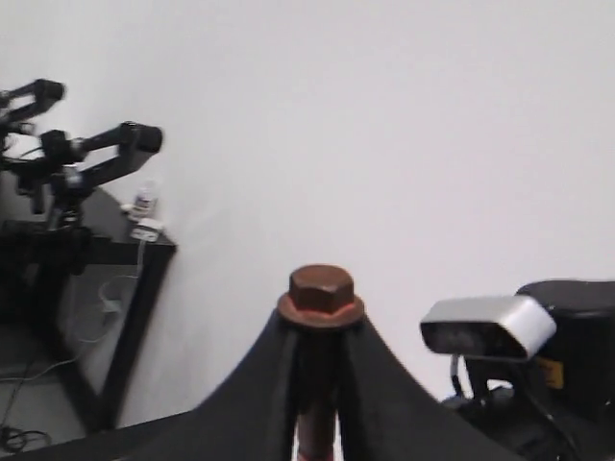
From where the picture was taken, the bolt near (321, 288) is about 10.1 cm away.
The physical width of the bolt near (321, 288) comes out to 1.4 cm.
